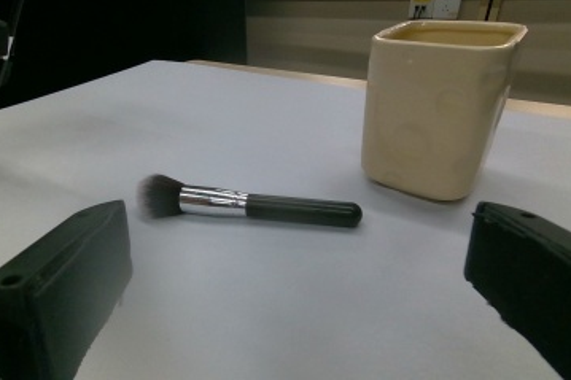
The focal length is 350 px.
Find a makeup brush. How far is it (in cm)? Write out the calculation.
Pixel: (247, 204)
Edges: (138, 196), (359, 207)
Apparent size = sqrt((359 - 138)^2 + (207 - 196)^2) = 221 px
True size: about 15.7 cm
Depth = focal length * true size / apparent size = 350 * 15.7 / 221 = 24.9 cm
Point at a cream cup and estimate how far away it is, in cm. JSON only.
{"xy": [436, 107], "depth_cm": 21.2}
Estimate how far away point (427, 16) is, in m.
1.292
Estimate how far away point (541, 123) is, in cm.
34.4
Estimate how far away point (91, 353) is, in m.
0.173
